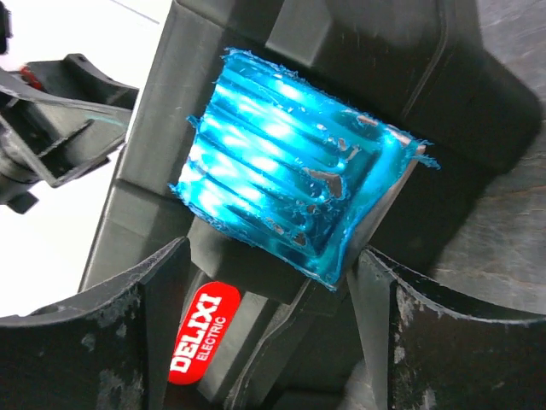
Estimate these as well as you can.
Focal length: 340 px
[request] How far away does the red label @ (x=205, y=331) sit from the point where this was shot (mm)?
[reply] 190 mm
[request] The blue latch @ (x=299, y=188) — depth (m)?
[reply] 0.104 m
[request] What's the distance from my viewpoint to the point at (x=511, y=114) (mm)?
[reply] 174 mm
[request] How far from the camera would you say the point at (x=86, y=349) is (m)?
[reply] 0.066 m
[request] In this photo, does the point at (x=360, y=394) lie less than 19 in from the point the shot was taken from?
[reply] yep
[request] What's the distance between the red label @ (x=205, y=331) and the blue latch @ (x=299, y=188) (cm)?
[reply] 12.5 cm
